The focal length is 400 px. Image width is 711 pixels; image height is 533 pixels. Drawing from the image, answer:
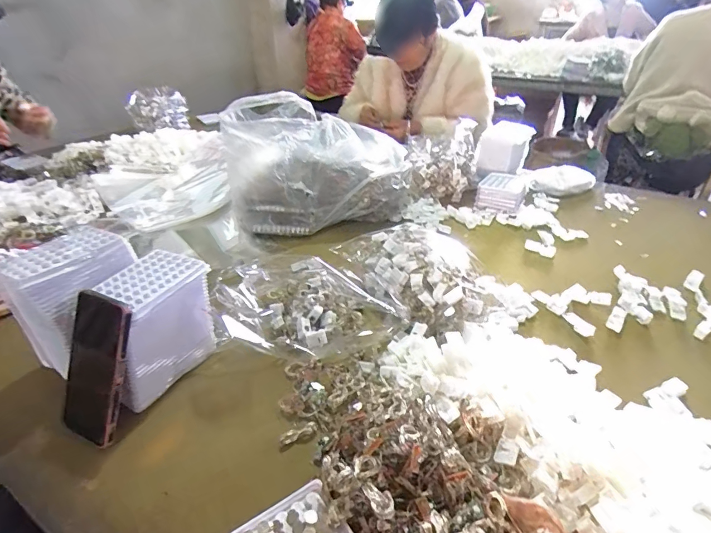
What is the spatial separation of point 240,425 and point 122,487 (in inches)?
4.96

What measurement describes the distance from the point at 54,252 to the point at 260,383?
0.297m

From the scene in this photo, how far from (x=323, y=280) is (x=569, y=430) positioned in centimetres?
37.6

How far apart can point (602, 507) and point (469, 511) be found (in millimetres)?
120

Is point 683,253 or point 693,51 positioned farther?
point 693,51

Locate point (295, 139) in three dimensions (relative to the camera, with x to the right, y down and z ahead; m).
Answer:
(-0.121, -0.257, 0.810)

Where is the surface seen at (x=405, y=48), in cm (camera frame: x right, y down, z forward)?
(15.9, -70.0, 129.0)

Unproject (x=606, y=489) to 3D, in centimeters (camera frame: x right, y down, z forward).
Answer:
(23.0, 20.4, 36.9)

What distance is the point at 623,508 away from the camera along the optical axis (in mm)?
355

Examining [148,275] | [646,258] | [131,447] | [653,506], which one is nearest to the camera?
[653,506]

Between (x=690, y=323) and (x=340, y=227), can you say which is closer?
(x=690, y=323)

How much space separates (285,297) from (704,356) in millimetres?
615

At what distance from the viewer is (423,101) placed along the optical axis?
4.595ft

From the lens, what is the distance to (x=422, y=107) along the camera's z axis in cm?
141.1

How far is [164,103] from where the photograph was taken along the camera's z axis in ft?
4.619

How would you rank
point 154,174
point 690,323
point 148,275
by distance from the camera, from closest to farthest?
point 148,275, point 690,323, point 154,174

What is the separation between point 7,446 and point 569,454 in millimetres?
609

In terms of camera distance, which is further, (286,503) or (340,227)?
(340,227)

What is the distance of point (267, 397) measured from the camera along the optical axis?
0.501 metres

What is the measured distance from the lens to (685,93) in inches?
66.96

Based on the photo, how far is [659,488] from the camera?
38.5cm

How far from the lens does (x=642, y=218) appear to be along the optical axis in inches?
36.10

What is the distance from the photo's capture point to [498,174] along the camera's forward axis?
999 millimetres
